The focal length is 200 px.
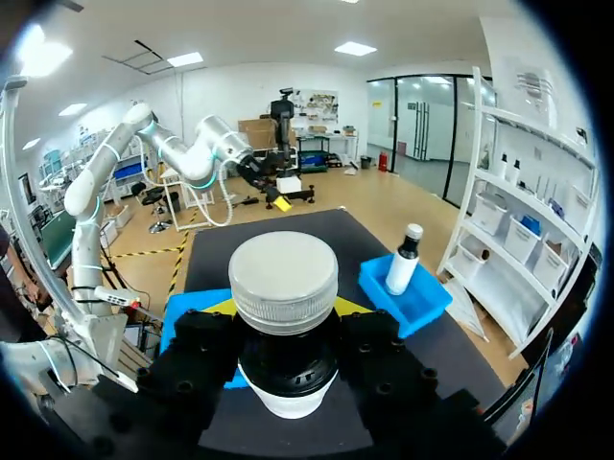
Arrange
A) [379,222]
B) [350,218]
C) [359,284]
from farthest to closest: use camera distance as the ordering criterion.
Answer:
[379,222], [350,218], [359,284]

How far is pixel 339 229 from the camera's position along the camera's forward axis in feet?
2.615

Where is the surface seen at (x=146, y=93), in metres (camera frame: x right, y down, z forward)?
(-3.185, -2.800, 2.754)

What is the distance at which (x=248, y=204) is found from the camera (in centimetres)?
286.1

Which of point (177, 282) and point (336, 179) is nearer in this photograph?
point (177, 282)

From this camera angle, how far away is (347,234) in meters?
0.765

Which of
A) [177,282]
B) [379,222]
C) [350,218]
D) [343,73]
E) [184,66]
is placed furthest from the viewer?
[343,73]

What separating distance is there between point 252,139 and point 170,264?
2932mm

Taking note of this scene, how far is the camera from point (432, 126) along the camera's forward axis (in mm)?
2809

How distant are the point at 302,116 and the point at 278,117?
212.5 cm

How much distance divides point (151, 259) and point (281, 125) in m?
2.221

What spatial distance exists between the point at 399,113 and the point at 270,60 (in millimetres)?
3013

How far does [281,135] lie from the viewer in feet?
8.060

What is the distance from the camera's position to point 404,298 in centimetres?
47.3

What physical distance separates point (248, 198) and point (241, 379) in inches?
112.45

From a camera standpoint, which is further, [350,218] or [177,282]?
[177,282]

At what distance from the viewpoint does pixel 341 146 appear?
4657mm

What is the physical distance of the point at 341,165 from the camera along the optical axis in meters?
4.504

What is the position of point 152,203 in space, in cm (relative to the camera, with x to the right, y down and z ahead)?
(-178.2, -25.5, 206.4)

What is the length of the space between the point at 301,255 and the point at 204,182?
58.0cm

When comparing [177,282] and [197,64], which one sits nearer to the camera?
[177,282]

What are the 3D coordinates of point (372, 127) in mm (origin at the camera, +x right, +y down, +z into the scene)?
(1965, -2450, 4486)

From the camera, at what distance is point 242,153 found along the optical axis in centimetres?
52.9
